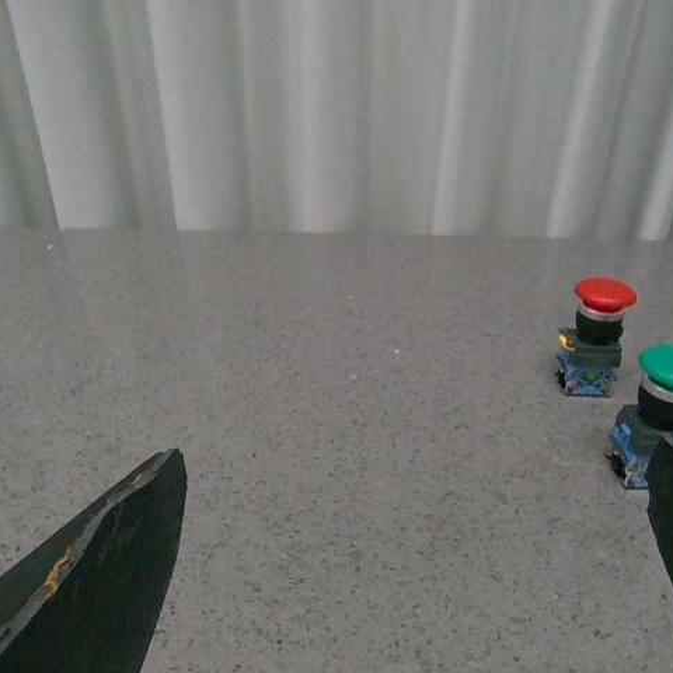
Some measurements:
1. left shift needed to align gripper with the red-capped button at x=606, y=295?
No.
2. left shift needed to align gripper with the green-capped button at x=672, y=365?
No.
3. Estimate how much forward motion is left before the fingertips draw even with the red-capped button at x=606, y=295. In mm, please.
Looks like 243mm.
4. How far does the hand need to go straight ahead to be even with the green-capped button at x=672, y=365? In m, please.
Something like 0.162m.
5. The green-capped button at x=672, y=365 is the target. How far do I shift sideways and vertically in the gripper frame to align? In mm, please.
Go 152mm to the right and 81mm down.
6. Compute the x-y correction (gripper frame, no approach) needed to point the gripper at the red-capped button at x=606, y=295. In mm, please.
The gripper should go 150mm to the right and 80mm down.
